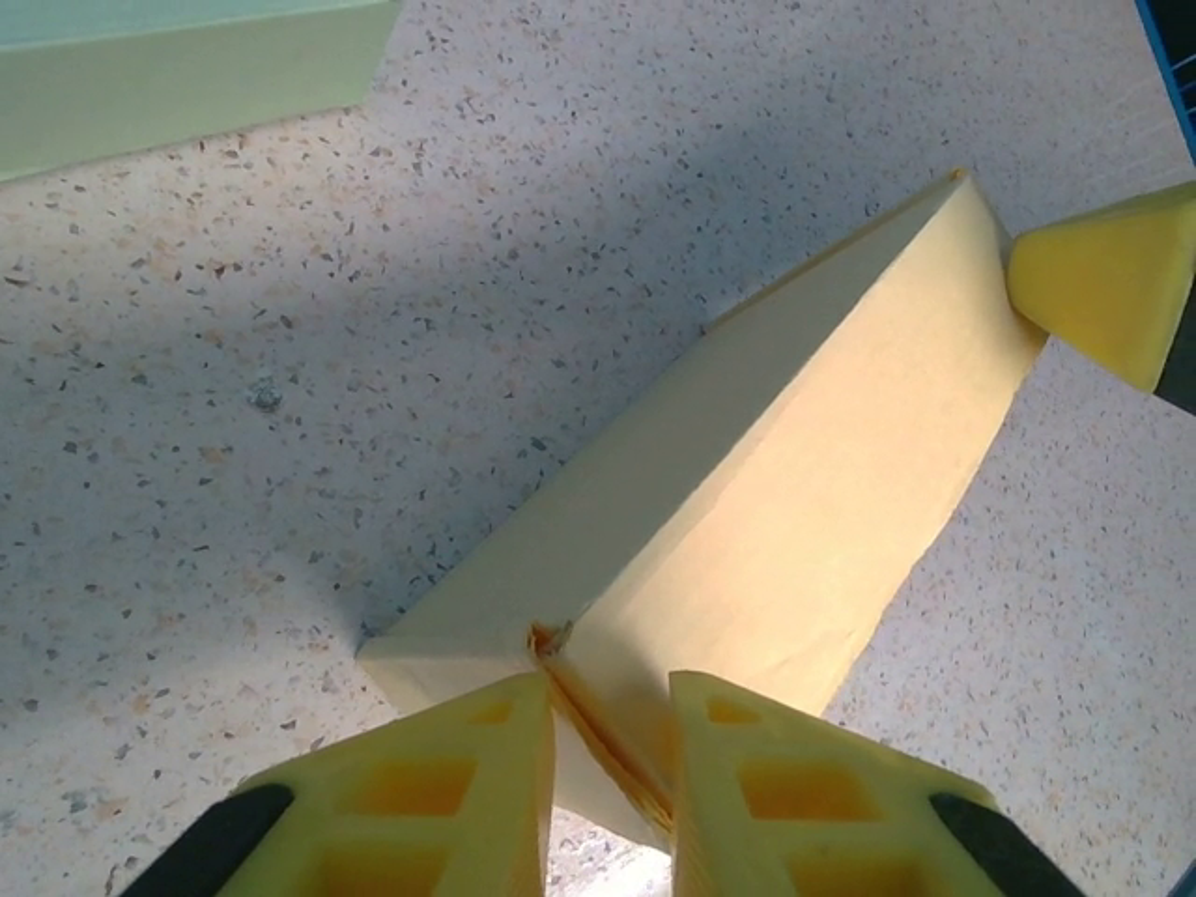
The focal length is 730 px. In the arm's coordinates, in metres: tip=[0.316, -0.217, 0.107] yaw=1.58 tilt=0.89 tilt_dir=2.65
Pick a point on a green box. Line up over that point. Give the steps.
Green box: at (101, 75)
Where the gripper would land: (607, 714)
Error right in the picture ~ -0.078 m
Error up in the picture ~ 0.116 m
Picture right, in the arm's axes = (cos(yaw), sin(yaw)) = (cos(1.58), sin(1.58)) = (-0.009, 1.000)
Picture up, in the arm's axes = (-sin(yaw), cos(yaw)) = (-1.000, -0.009)
Move = error right * picture right + error up * picture up = -0.078 * (-0.009, 1.000) + 0.116 * (-1.000, -0.009) = (-0.115, -0.079) m
Target = tip + move = (0.316, -0.217) + (-0.115, -0.079) = (0.201, -0.296) m
Distance to move = sqrt((-0.115)**2 + (-0.079)**2) = 0.140 m
Lined up already (within 0.02 m)? 0.140 >= 0.02, so no
